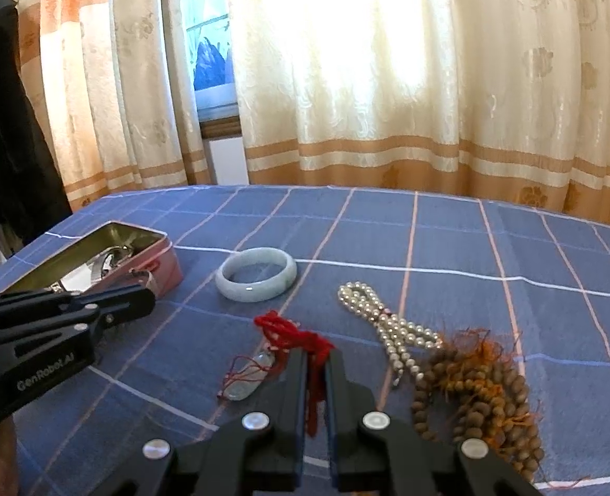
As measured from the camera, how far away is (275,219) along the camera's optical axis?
397 mm

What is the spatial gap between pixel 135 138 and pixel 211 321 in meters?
0.842

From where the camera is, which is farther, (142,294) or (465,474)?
(142,294)

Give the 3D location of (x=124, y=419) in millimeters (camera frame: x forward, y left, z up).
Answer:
(159, 117, -106)

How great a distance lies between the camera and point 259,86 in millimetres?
746

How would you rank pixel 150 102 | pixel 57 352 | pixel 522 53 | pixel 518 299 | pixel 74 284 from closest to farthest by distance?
pixel 57 352 < pixel 518 299 < pixel 74 284 < pixel 522 53 < pixel 150 102

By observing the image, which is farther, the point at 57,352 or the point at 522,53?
the point at 522,53

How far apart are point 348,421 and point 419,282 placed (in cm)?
20.5

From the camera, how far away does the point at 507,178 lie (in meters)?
0.642

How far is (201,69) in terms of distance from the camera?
1.427 metres

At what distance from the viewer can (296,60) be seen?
0.646 metres

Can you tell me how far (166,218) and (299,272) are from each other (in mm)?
265

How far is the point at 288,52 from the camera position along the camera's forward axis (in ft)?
2.289

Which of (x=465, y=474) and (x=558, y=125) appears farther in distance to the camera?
(x=558, y=125)

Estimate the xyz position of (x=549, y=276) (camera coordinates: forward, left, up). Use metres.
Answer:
(0.239, -0.232, -0.021)

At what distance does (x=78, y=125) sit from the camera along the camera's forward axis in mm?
928

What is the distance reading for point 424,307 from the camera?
0.751 ft

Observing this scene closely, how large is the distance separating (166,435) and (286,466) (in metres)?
0.135

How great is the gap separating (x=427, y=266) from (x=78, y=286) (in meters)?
0.381

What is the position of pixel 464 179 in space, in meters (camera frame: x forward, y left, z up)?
(0.707, -0.388, 0.174)

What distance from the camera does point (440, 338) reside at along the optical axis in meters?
0.195

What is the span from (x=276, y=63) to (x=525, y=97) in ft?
2.002

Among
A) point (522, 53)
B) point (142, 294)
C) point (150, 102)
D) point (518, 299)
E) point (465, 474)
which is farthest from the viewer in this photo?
point (150, 102)
